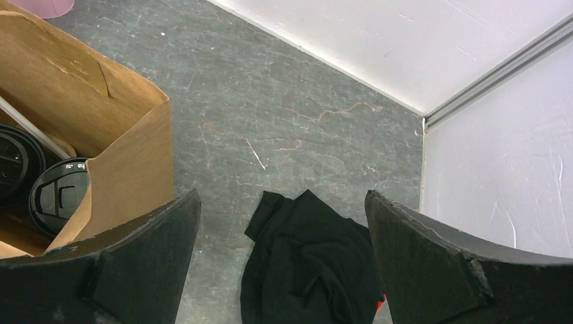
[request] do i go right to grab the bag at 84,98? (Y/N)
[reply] N
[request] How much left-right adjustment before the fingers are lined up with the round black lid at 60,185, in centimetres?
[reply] 22.4 centimetres to the left
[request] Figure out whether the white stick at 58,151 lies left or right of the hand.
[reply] left
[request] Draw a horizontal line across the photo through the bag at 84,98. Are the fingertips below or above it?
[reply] below
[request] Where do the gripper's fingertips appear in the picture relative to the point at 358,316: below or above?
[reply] above
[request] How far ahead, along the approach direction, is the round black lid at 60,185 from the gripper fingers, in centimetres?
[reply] 8.4 centimetres
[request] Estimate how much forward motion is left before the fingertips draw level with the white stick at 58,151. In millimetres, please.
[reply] 143 millimetres
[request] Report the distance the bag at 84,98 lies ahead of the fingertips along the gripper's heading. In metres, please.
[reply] 0.113 metres
